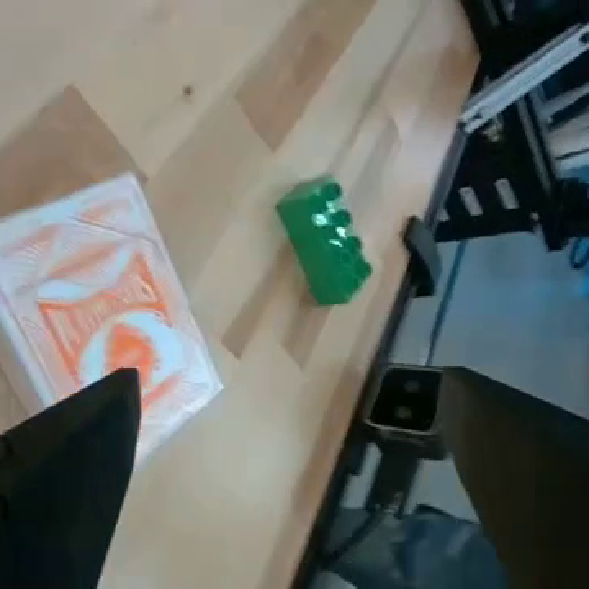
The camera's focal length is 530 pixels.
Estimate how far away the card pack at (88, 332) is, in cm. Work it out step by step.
Physical size ≈ 6.9 cm
Edges: (3, 369), (184, 291)
Size in the image = √((184 − 3)² + (369 − 291)²) = 197 px
Distance = focal length × physical size / size in the image = 530 × 6.9 / 197 = 18.6 cm
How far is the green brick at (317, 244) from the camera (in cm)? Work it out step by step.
Physical size ≈ 3.6 cm
Edges: (295, 254), (354, 230)
Size in the image = √((354 − 295)² + (254 − 230)²) = 64 px
Distance = focal length × physical size / size in the image = 530 × 3.6 / 64 = 29.8 cm
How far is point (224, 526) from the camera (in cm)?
23.5
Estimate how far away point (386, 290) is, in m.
0.361
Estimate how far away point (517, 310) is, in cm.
300.4
